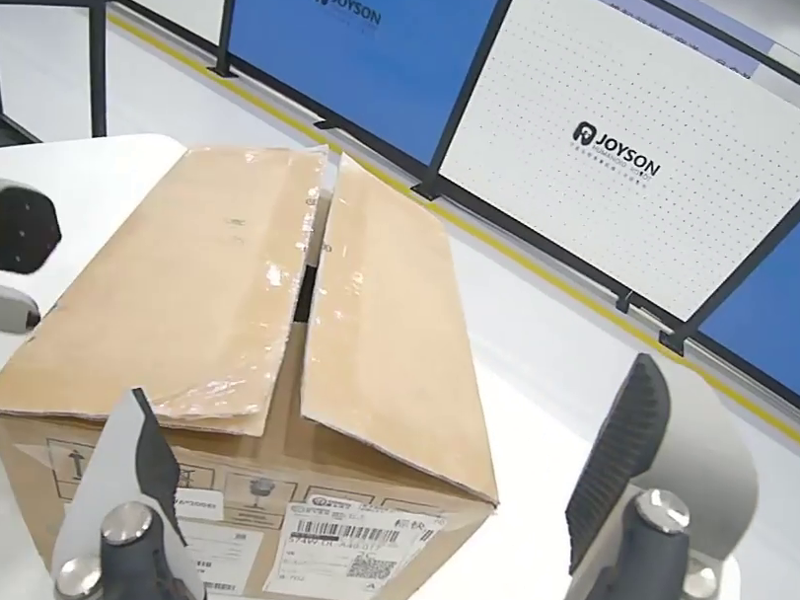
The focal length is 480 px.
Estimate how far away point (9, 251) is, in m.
0.305
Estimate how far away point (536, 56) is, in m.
2.038
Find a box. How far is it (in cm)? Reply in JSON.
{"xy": [299, 447], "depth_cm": 23.9}
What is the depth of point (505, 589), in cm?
40.7
